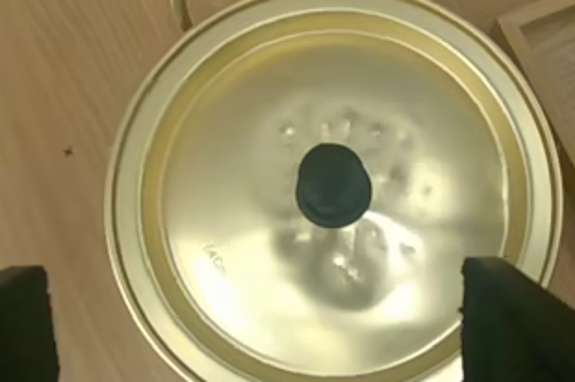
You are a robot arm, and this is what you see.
<question>If I'm looking through this camera, how far away is the gold pot? No need to be exact.</question>
<answer>27 centimetres</answer>
<question>How far from the camera would you say the black knob is? No need to be exact.</question>
<answer>25 centimetres</answer>
